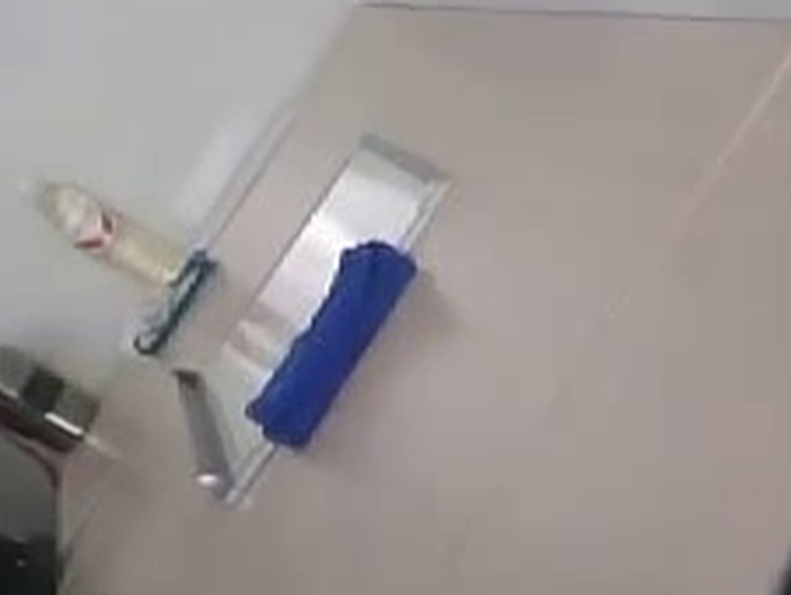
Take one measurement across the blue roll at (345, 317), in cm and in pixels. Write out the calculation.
True size: about 16.3 cm
Endpoints: (269, 439), (390, 246)
Apparent size = sqrt((390 - 269)^2 + (439 - 246)^2) = 228 px
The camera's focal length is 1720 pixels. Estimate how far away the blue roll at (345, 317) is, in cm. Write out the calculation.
Distance from the camera = focal length * true size / apparent size = 1720 * 16.3 / 228 = 123.0 cm
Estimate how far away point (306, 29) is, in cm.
203.4
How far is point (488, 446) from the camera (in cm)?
92.4
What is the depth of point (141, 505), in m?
1.563
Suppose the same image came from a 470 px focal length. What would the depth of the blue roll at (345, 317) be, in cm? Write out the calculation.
Distance from the camera = focal length * true size / apparent size = 470 * 16.3 / 228 = 33.6 cm
